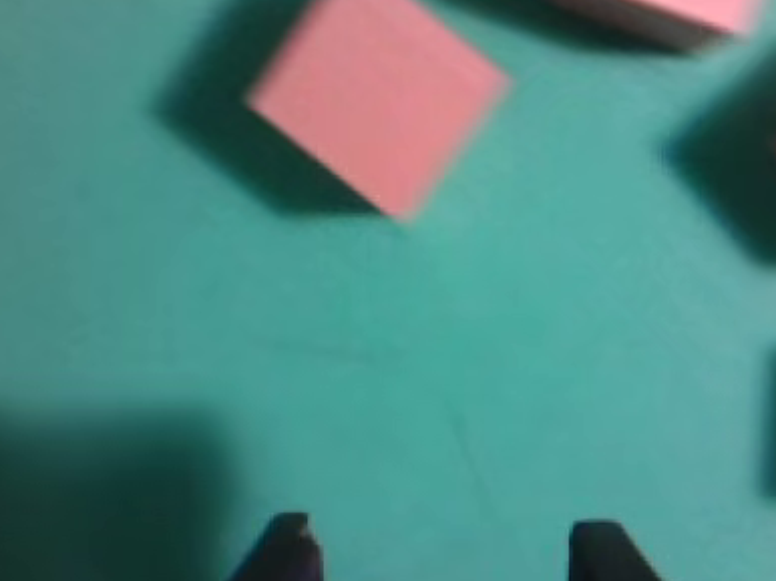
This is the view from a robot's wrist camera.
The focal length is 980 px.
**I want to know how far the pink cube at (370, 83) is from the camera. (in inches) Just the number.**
6.3

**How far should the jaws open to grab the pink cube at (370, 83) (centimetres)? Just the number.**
3.2

